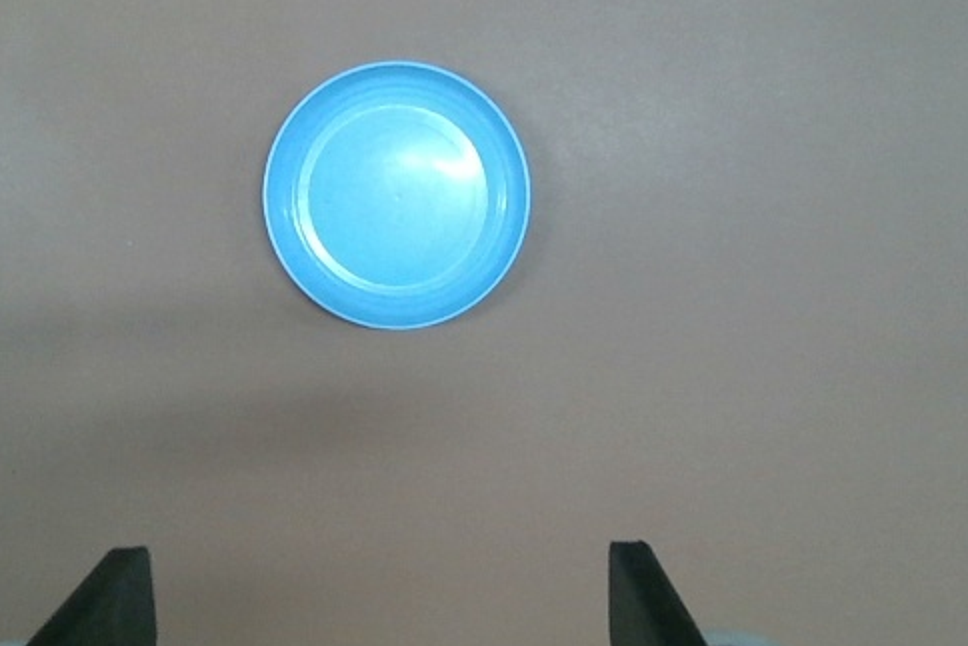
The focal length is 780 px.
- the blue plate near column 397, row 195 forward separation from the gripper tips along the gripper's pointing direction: 434 mm
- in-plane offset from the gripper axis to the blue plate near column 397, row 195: 12 mm left / 71 mm up
